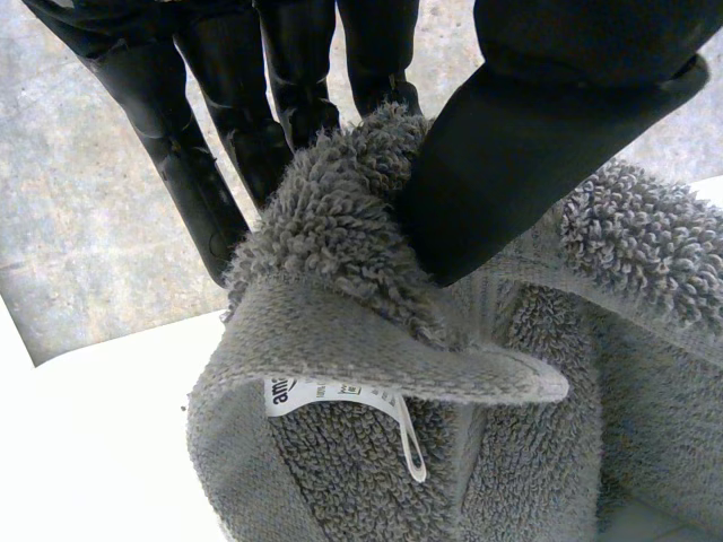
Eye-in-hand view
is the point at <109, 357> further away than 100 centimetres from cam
no
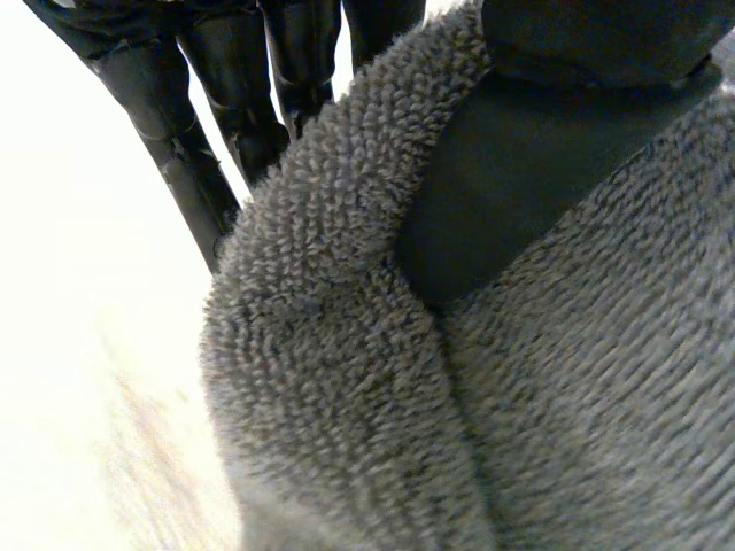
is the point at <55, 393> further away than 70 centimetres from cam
no
